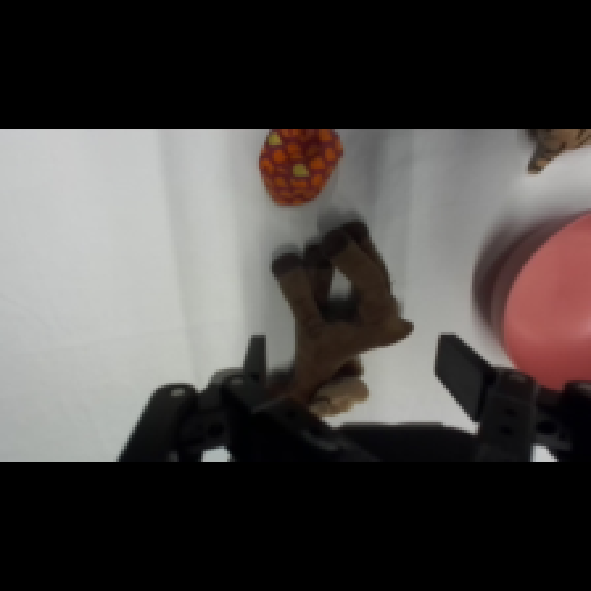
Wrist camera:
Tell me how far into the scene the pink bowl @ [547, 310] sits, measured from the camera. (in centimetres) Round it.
33

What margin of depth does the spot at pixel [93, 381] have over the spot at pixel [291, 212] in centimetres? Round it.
7

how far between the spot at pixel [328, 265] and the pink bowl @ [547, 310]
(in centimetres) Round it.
23

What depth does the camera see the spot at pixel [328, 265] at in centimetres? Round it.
31

